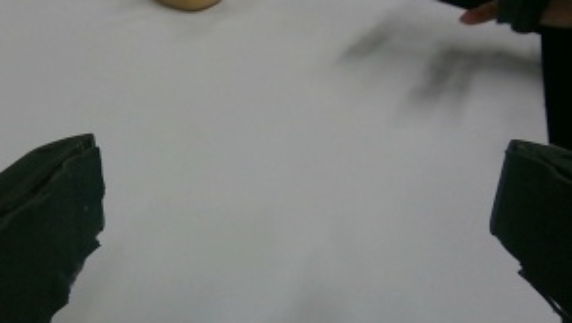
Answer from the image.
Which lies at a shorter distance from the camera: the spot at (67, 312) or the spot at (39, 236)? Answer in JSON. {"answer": "spot at (39, 236)"}
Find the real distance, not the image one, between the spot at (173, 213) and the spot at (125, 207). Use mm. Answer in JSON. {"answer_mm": 23}
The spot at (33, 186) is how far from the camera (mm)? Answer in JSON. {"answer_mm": 67}
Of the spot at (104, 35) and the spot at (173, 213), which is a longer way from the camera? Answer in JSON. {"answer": "spot at (104, 35)"}
